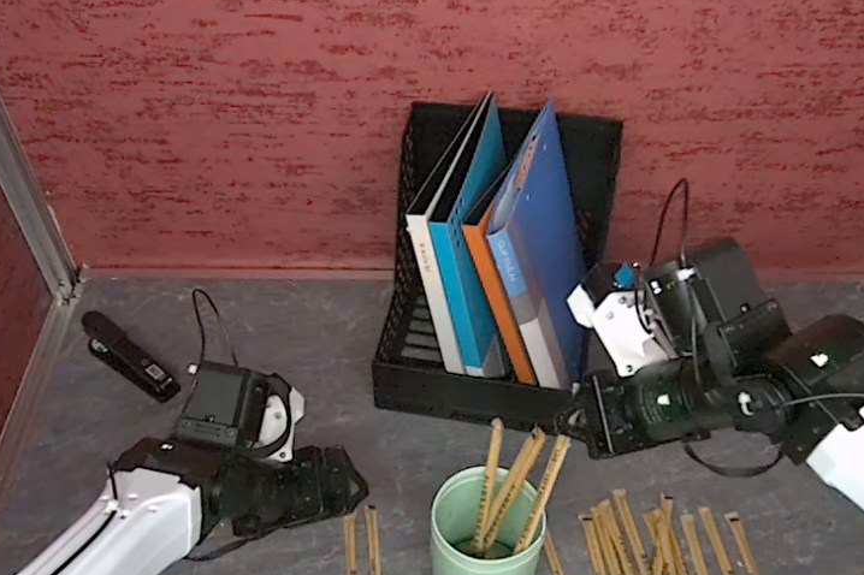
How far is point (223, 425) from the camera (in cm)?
70.0
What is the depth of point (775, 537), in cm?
97.9
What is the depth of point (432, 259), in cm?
89.7
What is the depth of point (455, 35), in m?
0.97
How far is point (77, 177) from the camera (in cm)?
113.7
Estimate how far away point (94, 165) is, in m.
1.12
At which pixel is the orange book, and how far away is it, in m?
(477, 233), 0.867 m
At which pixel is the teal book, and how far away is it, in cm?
(465, 265), 89.6 cm
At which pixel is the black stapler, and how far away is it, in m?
(106, 338), 1.110 m
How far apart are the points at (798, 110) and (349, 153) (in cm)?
55.2
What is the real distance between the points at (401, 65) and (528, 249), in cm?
27.7
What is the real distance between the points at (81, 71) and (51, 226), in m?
0.25
